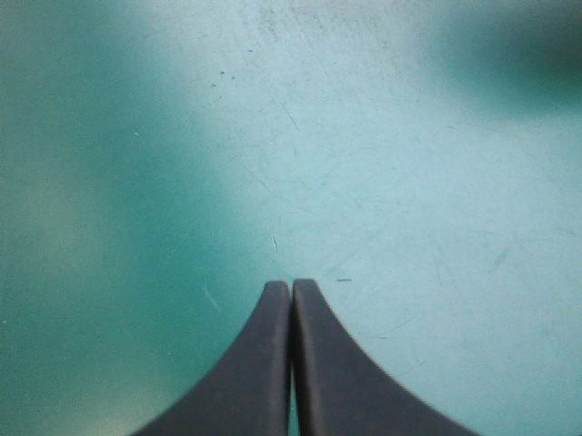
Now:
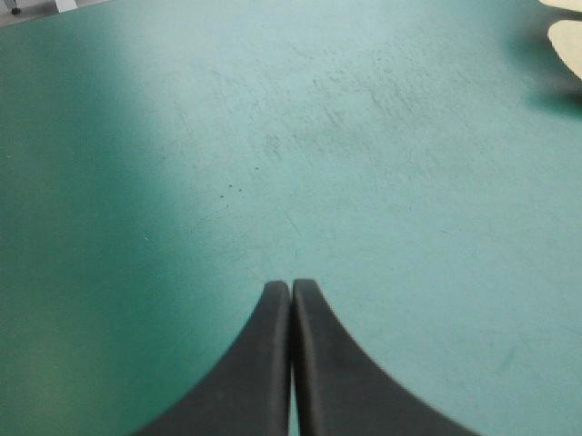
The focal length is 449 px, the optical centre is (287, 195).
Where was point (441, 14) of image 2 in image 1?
out of view
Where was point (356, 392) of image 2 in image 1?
on the gripper
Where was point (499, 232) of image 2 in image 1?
[509, 127]
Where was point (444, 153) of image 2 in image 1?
[460, 32]
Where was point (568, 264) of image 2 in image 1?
[575, 162]
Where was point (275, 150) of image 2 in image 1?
[271, 27]
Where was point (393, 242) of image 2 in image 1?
[396, 138]
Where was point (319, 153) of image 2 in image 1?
[320, 31]
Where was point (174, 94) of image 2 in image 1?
out of view
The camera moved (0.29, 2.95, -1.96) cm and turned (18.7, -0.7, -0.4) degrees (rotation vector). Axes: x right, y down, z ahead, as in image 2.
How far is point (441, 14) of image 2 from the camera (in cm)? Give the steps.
In image 1: out of view, so can't triangulate
Estimated depth ≈ 54.5 cm
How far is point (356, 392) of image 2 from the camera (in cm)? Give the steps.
In image 1: it moves with the camera, so can't triangulate
Estimated depth ≈ 6.8 cm
